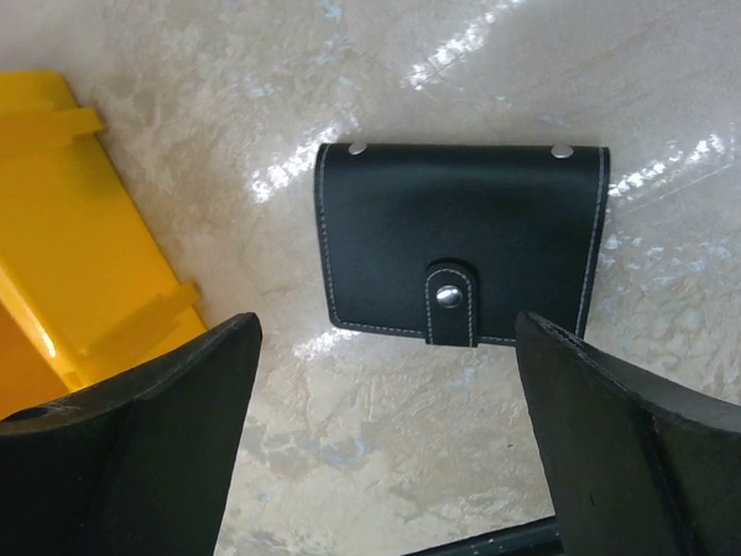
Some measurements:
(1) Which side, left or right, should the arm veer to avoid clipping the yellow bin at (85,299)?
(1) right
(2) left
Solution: (1) right
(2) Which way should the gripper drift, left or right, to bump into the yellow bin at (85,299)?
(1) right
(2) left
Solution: (2) left
